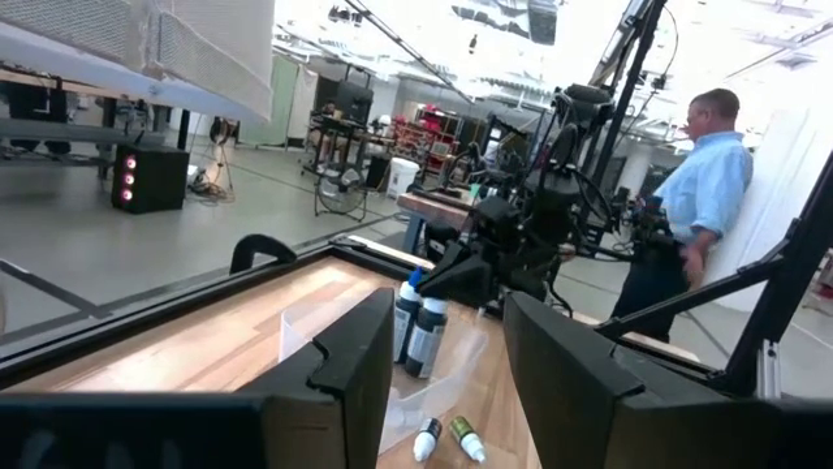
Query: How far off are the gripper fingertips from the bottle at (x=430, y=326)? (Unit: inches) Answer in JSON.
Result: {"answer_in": 16.0}
